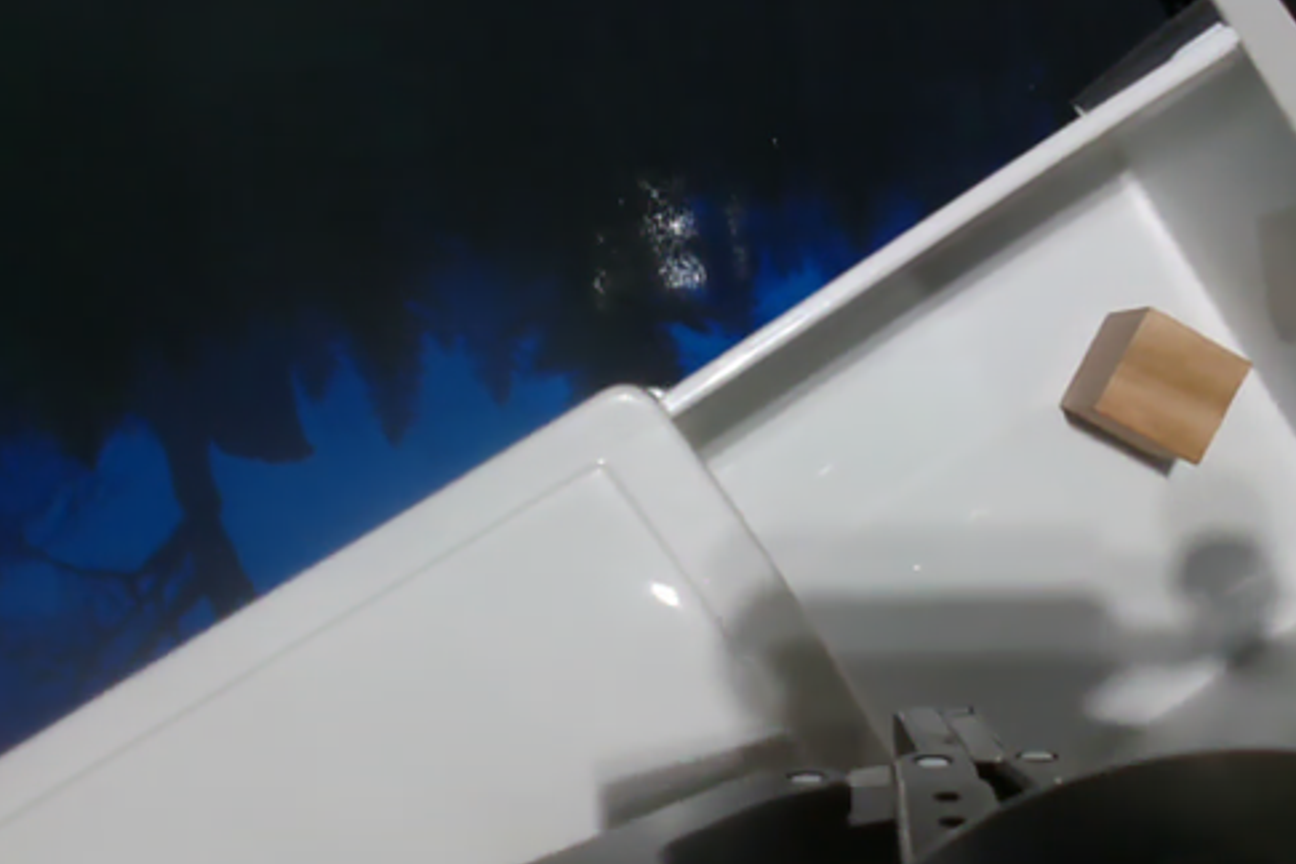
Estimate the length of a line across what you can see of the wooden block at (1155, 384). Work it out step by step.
True size ≈ 3.8 cm
Edges: (1088, 348), (1221, 421)
Size in pixels = sqrt((1221 - 1088)^2 + (421 - 348)^2) = 152 px
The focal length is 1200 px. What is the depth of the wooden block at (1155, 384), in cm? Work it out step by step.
Depth = focal length * true size / size in pixels = 1200 * 3.8 / 152 = 30.0 cm
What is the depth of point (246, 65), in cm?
41.9
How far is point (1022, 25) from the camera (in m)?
0.423
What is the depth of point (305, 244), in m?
0.423
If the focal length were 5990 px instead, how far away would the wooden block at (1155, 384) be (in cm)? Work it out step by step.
Depth = focal length * true size / size in pixels = 5990 * 3.8 / 152 = 149.8 cm
